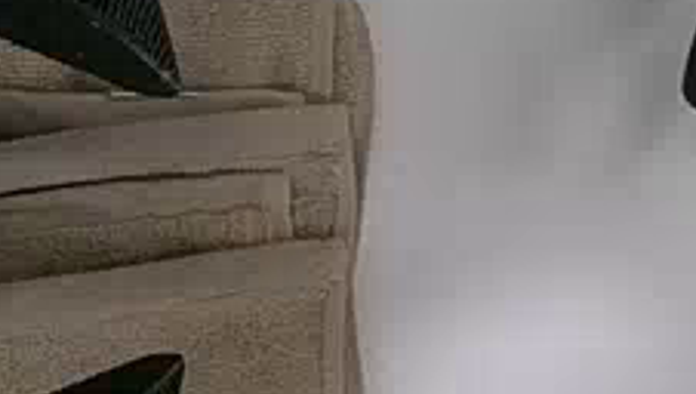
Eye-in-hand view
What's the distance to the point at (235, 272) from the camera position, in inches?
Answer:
10 in
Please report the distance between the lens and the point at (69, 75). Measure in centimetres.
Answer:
24 cm
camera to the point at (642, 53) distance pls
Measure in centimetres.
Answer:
34 cm
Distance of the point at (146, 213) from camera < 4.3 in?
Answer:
no
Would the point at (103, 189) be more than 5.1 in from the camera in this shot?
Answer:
yes
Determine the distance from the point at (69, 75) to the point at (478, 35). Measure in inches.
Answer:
7 in
